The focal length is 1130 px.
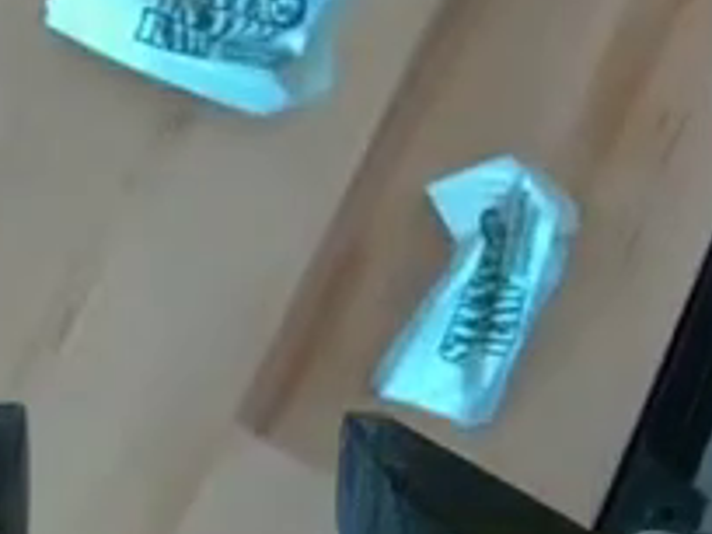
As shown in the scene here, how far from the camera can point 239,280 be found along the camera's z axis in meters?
0.231

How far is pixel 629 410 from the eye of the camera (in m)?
0.287

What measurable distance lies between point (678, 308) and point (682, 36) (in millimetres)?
67

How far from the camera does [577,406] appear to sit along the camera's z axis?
278mm

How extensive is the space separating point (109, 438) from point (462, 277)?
8.1 cm

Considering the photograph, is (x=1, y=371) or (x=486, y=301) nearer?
(x=1, y=371)

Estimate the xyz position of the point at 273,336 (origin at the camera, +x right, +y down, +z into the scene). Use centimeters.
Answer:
(-1.7, 1.4, 23.5)

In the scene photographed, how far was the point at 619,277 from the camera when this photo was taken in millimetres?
287

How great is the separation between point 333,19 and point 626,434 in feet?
0.397

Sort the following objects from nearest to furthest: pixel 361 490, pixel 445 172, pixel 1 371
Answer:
pixel 361 490, pixel 1 371, pixel 445 172

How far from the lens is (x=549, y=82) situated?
279 mm

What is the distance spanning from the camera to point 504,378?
0.258 m

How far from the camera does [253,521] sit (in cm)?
23.0

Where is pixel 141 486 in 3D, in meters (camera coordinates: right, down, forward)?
(-0.042, 0.043, 0.217)

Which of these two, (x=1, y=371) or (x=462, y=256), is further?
(x=462, y=256)

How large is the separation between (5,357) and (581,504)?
14.2 cm

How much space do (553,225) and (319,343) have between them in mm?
56

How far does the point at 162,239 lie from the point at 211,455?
4.4cm

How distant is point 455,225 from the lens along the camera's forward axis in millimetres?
250

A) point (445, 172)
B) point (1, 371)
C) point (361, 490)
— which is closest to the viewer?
point (361, 490)

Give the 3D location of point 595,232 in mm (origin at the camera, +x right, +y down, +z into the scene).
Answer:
(54, -8, 284)

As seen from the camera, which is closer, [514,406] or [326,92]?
[326,92]

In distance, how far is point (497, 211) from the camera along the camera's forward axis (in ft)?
0.822
